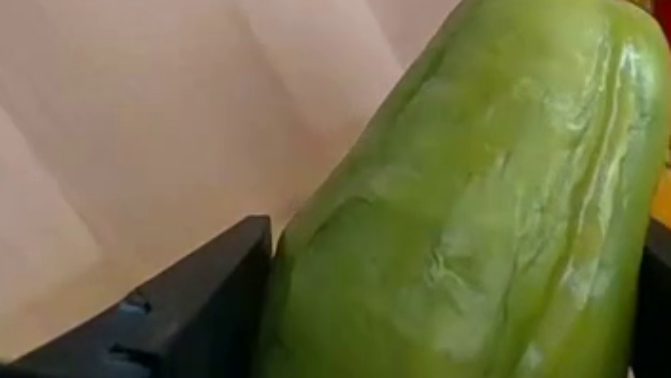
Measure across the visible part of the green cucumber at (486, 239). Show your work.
Actual size ≈ 5.0 cm
Opposite edges: (303, 206), (638, 267)
Apparent size = √((638 − 303)² + (267 − 206)²) = 341 px
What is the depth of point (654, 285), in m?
0.088
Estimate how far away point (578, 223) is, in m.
0.086
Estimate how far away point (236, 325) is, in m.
0.079
